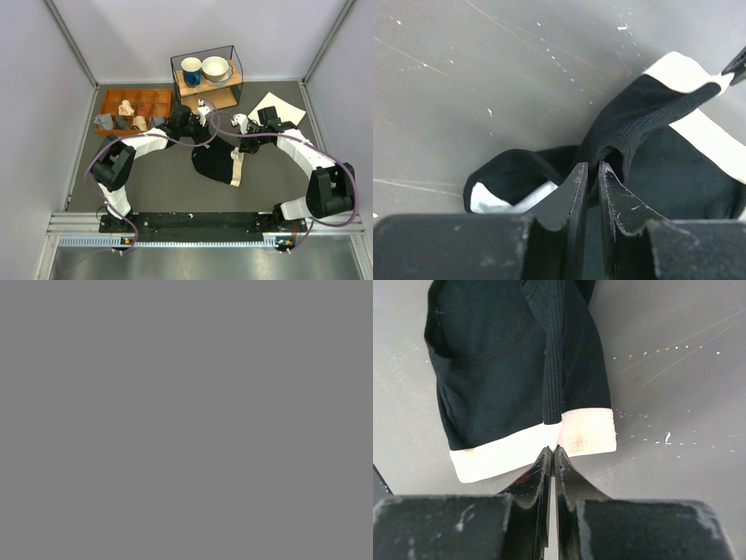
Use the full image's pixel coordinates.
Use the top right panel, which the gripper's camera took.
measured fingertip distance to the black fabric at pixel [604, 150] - 1.4 centimetres
